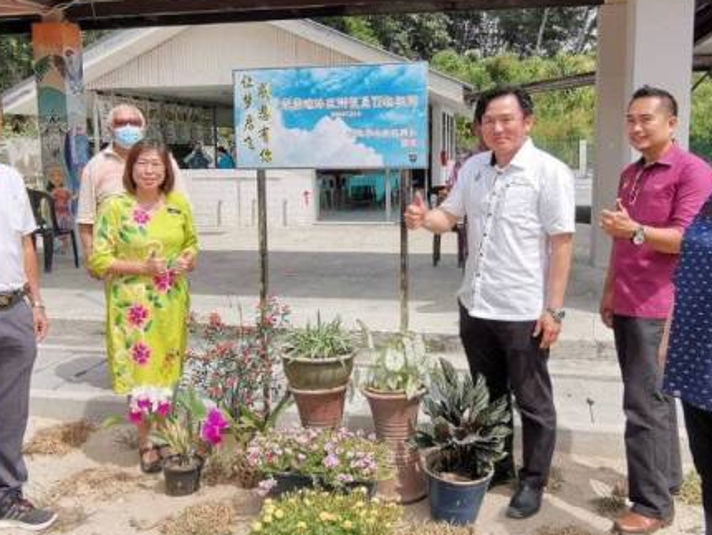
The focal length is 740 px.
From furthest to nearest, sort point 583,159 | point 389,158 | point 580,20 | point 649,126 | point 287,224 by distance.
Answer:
point 580,20 > point 583,159 > point 287,224 > point 389,158 > point 649,126

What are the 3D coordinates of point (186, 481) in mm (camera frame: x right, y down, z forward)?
(-772, 972, 3402)

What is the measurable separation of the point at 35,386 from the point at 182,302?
1.75 metres

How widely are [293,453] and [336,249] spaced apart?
7070mm

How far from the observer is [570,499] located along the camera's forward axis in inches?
131

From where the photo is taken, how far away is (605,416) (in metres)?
4.14

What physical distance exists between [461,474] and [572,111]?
30.3m

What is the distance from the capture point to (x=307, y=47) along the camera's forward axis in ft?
44.0

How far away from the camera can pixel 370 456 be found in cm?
295

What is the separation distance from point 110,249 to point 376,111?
176 cm

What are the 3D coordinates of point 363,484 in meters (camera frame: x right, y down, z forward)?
(0.03, 0.86, 2.94)

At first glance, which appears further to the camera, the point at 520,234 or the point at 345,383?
the point at 345,383

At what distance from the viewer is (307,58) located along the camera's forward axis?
13.5 meters

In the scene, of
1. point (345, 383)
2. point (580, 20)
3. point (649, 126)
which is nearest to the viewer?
point (649, 126)

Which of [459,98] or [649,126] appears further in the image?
[459,98]

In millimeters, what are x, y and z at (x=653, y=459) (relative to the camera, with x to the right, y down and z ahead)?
(1196, 771, 2958)

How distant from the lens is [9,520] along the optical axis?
10.3 feet

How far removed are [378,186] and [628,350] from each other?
1346 cm

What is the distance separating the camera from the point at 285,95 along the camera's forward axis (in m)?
4.43

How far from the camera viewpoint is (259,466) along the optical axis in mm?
3053

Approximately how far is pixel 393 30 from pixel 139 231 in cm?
2940

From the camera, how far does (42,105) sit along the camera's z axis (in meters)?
9.01
